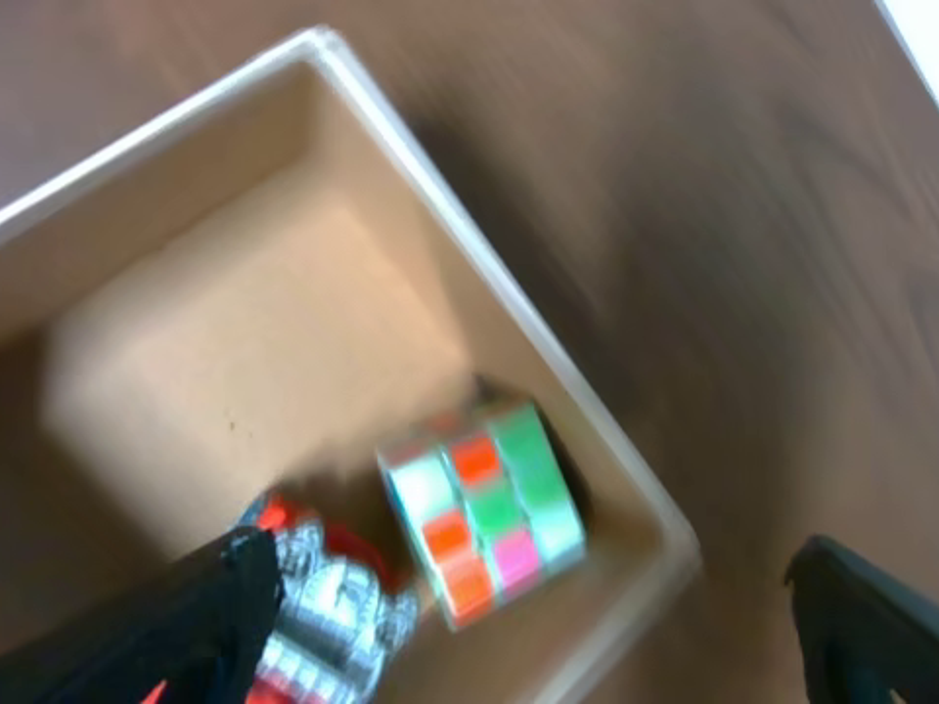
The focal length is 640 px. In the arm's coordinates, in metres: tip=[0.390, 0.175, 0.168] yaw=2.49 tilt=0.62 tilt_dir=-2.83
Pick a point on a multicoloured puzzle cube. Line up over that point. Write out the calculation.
Multicoloured puzzle cube: pixel (476, 480)
Where the gripper would land: (385, 474)
Offset right in the image ≈ 0.029 m
Offset up in the image ≈ -0.002 m
Image right, in the arm's axes = (cos(yaw), sin(yaw)) = (cos(2.49), sin(2.49)) = (-0.795, 0.606)
Image up, in the arm's axes = (-sin(yaw), cos(yaw)) = (-0.606, -0.795)
Move = offset right × image right + offset up × image up = 0.029 × (-0.795, 0.606) + (-0.002) × (-0.606, -0.795) = (-0.022, 0.019) m
Goal = tip + move = (0.390, 0.175) + (-0.022, 0.019) = (0.368, 0.194) m
Length of the move = √((-0.022)² + 0.019²) = 0.029 m
Lined up to begin with (within 0.02 m)? 0.029 ≥ 0.02, so no
